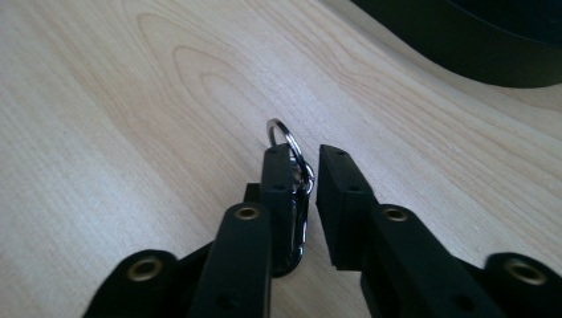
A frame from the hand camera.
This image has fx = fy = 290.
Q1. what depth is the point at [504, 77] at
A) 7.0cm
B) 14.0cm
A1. B) 14.0cm

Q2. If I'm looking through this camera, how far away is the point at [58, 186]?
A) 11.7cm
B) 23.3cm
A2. A) 11.7cm

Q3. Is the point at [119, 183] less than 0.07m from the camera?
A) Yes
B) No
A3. B) No

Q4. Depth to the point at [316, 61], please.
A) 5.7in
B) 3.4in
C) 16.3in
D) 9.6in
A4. A) 5.7in

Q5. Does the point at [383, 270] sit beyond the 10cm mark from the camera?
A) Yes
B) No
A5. B) No

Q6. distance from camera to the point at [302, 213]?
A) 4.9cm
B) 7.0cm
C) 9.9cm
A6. C) 9.9cm

